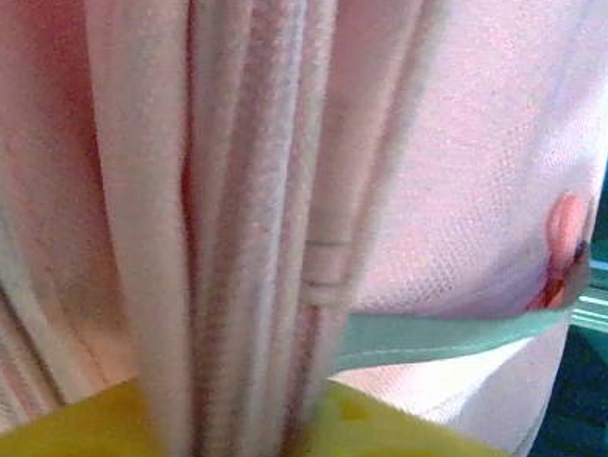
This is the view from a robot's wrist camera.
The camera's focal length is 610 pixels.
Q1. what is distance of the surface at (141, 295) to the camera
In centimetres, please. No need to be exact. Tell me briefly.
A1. About 7 centimeters from the camera.

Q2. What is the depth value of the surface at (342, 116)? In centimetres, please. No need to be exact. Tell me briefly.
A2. Maybe 8 centimeters.

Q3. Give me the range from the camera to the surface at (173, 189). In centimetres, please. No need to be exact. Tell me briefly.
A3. Maybe 7 centimeters.

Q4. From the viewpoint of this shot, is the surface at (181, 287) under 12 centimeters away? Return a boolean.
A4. True

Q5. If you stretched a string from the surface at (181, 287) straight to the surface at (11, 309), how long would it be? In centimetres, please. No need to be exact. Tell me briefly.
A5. 3 centimeters or so.

